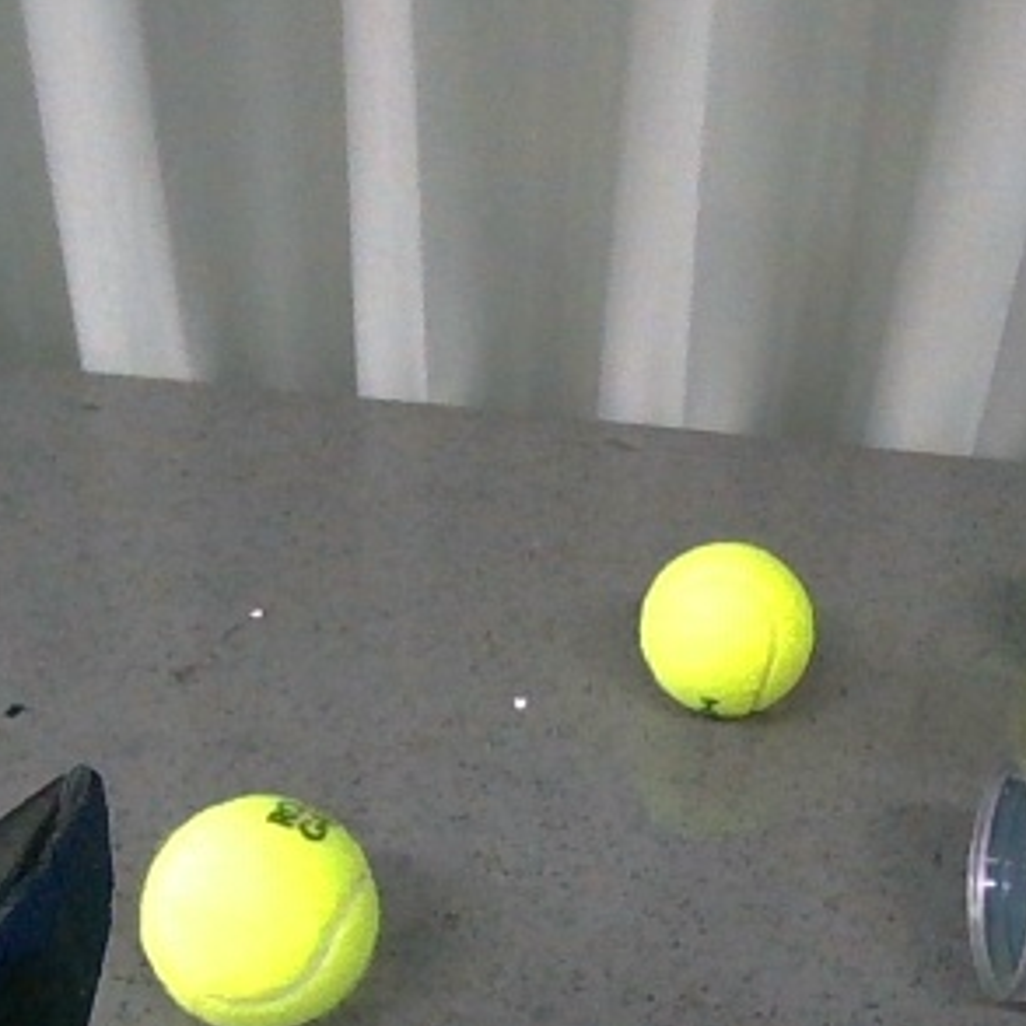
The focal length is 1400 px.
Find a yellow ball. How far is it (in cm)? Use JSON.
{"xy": [257, 905], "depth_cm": 37.3}
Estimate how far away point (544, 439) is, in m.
0.734
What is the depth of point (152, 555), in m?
0.618
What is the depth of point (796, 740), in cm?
53.3
